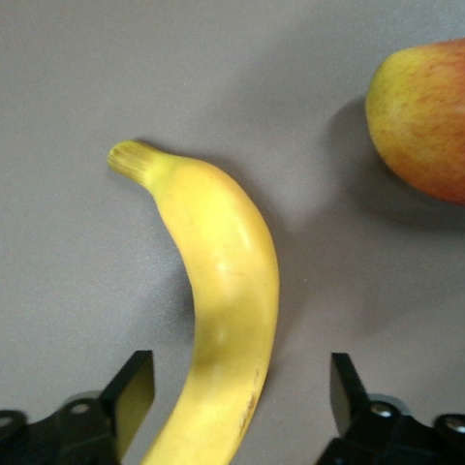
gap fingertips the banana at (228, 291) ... 0.04 m
